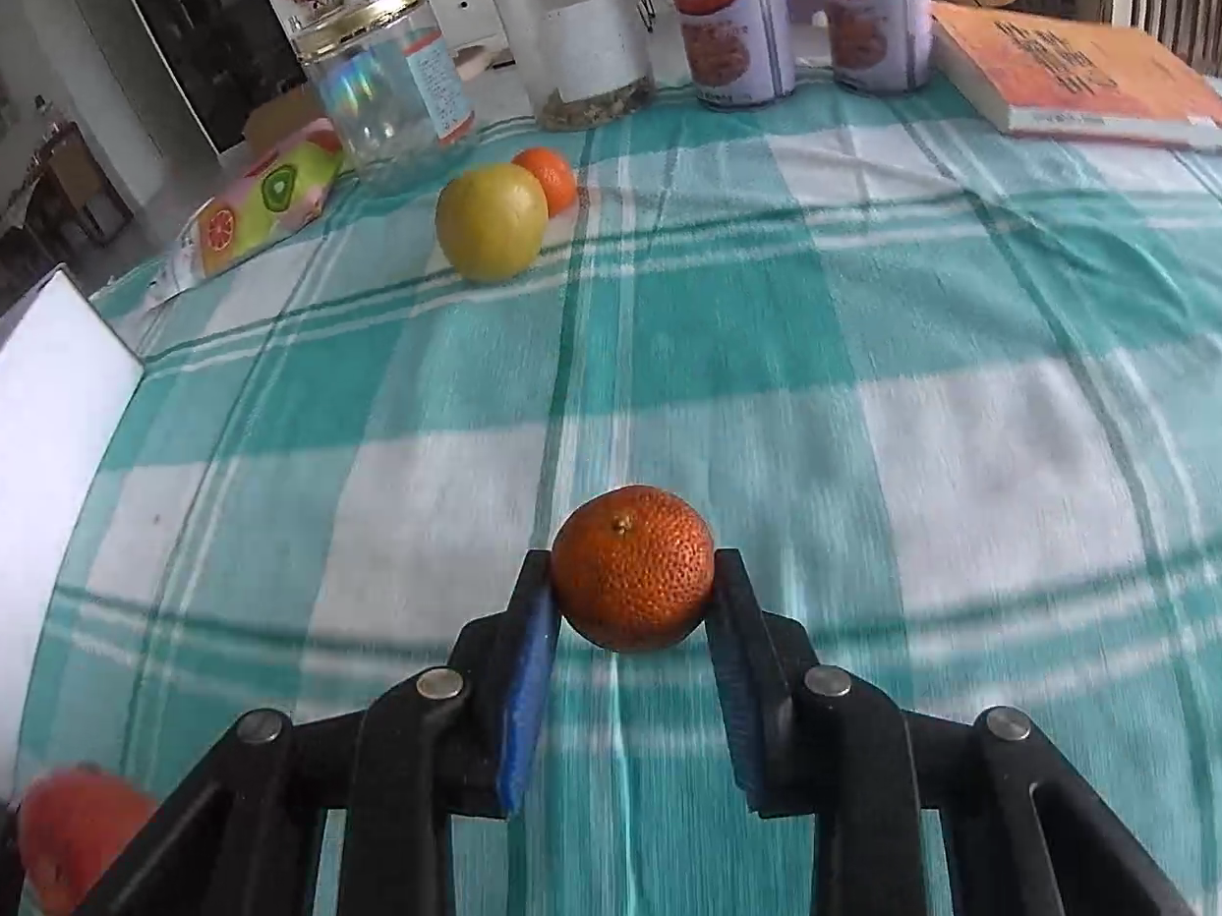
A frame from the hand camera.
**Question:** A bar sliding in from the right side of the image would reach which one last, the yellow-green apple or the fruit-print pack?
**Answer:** the fruit-print pack

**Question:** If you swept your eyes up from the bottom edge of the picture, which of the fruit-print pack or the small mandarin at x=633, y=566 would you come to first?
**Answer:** the small mandarin

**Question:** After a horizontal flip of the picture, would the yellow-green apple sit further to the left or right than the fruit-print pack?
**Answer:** left

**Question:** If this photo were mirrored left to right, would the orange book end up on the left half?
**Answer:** yes

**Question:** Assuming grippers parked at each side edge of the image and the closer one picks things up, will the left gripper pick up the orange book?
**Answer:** no

